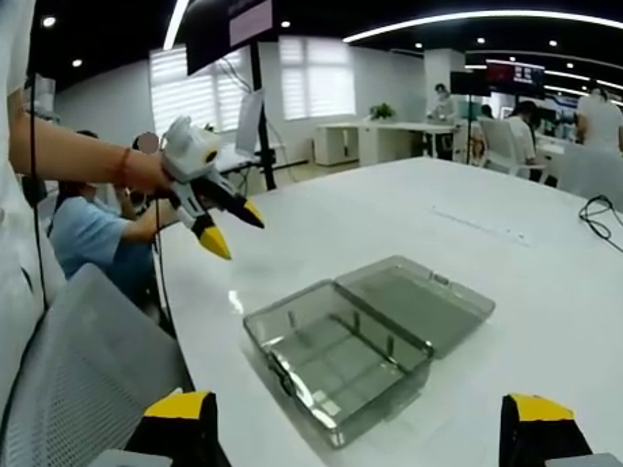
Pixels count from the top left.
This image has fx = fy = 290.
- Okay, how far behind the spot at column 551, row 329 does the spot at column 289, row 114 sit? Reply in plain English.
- The spot at column 289, row 114 is farther from the camera than the spot at column 551, row 329 by 488 cm.
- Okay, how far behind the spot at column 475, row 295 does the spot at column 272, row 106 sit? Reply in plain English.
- The spot at column 272, row 106 is farther from the camera than the spot at column 475, row 295 by 466 cm.
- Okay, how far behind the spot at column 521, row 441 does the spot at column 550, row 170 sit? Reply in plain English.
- The spot at column 550, row 170 is farther from the camera than the spot at column 521, row 441 by 172 cm.
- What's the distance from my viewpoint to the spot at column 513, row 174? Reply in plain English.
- The spot at column 513, row 174 appears at a camera distance of 167 cm.
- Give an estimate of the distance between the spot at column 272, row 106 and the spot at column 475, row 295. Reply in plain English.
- The real-world distance between the spot at column 272, row 106 and the spot at column 475, row 295 is approximately 534 cm.
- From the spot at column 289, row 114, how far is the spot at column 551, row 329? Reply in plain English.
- The Euclidean distance from the spot at column 289, row 114 to the spot at column 551, row 329 measures 547 cm.
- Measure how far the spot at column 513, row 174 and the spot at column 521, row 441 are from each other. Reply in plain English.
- Straight-line distance, the spot at column 513, row 174 to the spot at column 521, row 441: 217 cm.
